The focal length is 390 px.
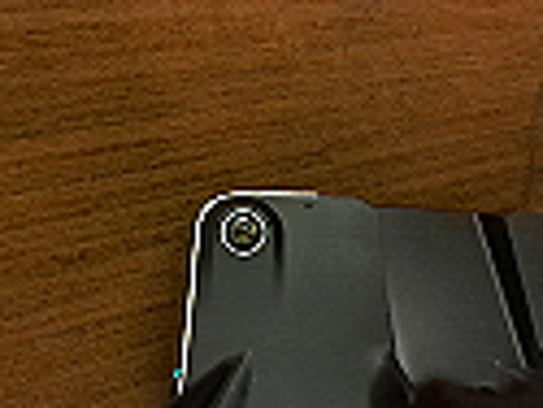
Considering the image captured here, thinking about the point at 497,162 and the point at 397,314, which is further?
the point at 497,162

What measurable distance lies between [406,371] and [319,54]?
672 mm

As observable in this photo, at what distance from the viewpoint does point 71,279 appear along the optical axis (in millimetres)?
676

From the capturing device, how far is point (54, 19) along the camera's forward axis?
810mm

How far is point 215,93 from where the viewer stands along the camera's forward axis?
816 millimetres

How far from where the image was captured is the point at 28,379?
0.648m

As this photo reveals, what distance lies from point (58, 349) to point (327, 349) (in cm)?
46.7

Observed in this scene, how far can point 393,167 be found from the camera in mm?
822

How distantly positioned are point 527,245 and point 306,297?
322 millimetres

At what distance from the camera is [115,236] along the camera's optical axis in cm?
71.9

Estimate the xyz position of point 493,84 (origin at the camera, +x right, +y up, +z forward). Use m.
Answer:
(0.532, 0.288, 0.901)

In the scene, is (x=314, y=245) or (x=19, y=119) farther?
(x=19, y=119)

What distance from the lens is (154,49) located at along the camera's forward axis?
819mm

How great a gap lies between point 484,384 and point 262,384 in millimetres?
271

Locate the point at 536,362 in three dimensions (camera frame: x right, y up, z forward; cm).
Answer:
(32.5, -19.5, 45.6)

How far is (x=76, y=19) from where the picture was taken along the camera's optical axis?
81.3 centimetres

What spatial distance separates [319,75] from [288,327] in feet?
1.936

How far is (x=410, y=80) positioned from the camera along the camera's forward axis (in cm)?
87.5

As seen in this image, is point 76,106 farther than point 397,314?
Yes

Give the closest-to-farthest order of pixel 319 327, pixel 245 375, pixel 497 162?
pixel 245 375 < pixel 319 327 < pixel 497 162

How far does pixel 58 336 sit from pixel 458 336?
1.984 feet

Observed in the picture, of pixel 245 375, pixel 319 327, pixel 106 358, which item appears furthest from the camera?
pixel 106 358

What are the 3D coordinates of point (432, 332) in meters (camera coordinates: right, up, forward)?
(0.199, -0.159, 0.472)
